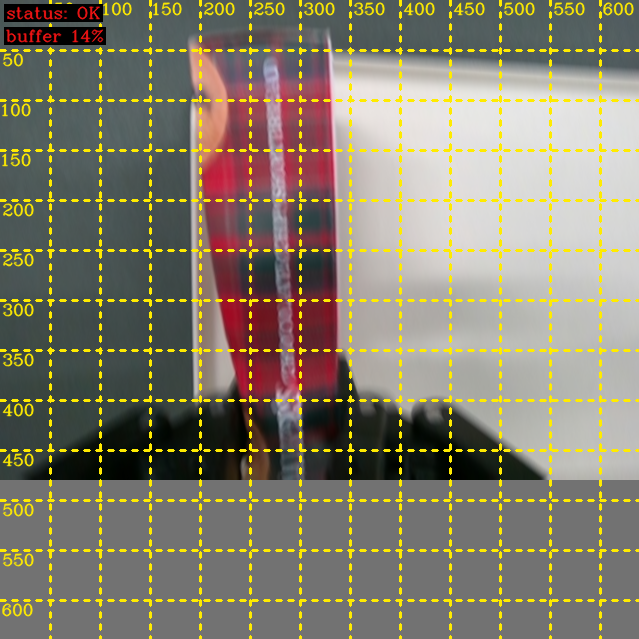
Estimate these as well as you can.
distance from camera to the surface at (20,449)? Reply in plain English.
The depth of the surface at (20,449) is 208 millimeters.
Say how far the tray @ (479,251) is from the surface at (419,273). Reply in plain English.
The Euclidean distance from the tray @ (479,251) to the surface at (419,273) measures 39 millimeters.
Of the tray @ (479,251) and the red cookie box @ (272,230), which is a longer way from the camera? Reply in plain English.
Between the red cookie box @ (272,230) and the tray @ (479,251), the one that lies farther from the camera is the tray.
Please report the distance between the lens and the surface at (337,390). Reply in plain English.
The depth of the surface at (337,390) is 124 millimeters.
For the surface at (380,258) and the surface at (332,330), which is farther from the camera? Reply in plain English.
As for the surface at (380,258) and the surface at (332,330), the farther away is the surface at (380,258).
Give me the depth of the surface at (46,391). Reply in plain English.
The range from the camera to the surface at (46,391) is 207 millimeters.
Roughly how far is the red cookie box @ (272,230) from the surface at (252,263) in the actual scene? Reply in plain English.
The surface at (252,263) lies at a distance from the red cookie box @ (272,230) of about 11 millimeters.
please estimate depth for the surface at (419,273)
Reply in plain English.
Measured from the camera, the surface at (419,273) is 225 millimeters away.
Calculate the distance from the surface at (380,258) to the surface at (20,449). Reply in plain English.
The segment joining the surface at (380,258) and the surface at (20,449) has a length of 221 millimeters.
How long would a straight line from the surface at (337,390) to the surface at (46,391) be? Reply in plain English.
A straight line from the surface at (337,390) to the surface at (46,391) would be 177 millimeters long.
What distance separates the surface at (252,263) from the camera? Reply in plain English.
Relative to the camera, the surface at (252,263) sits at a depth of 110 millimeters.
